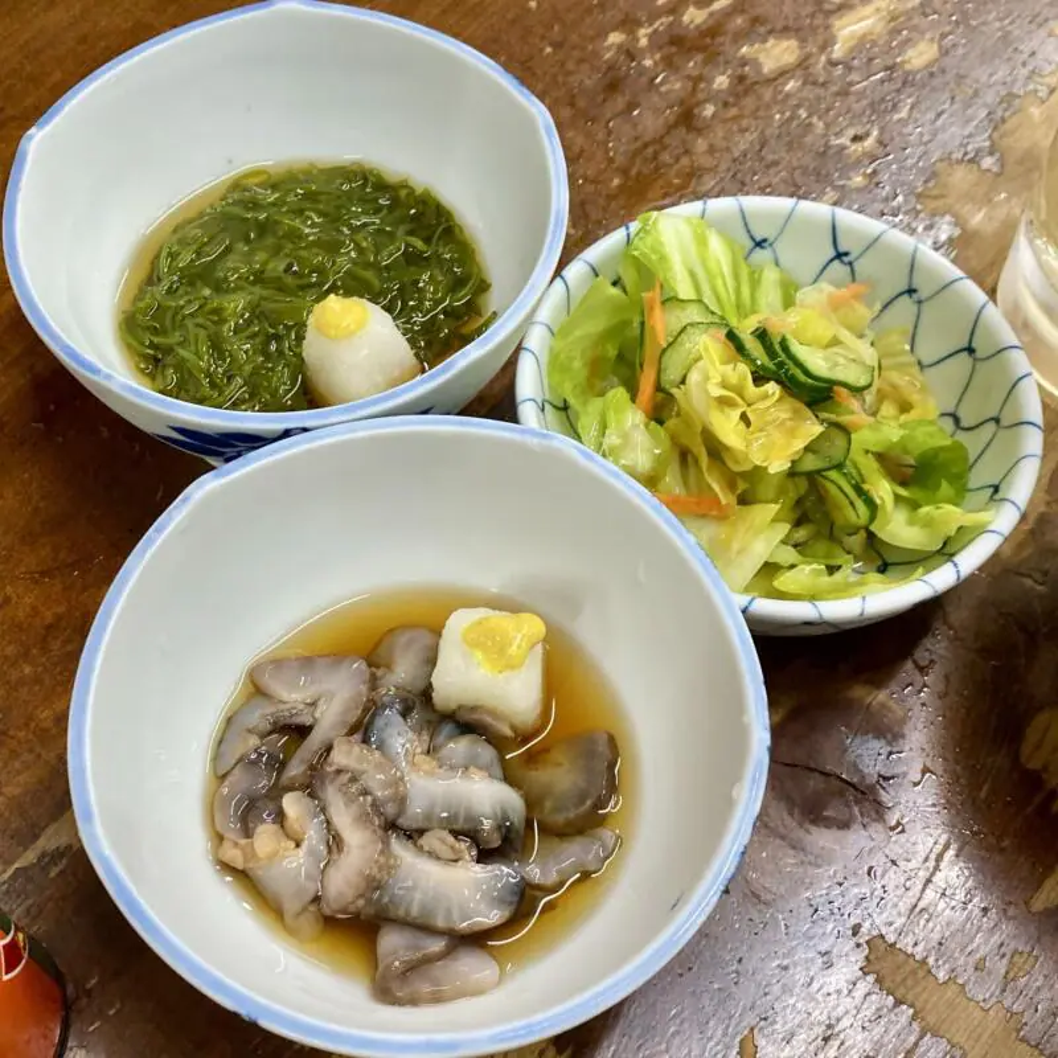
| the white ceramic bowl at (940,348) width, estimated (inches) | 4.4 |
| distance camera to the white ceramic bowl at (940,348) (inches) | 15.0 |
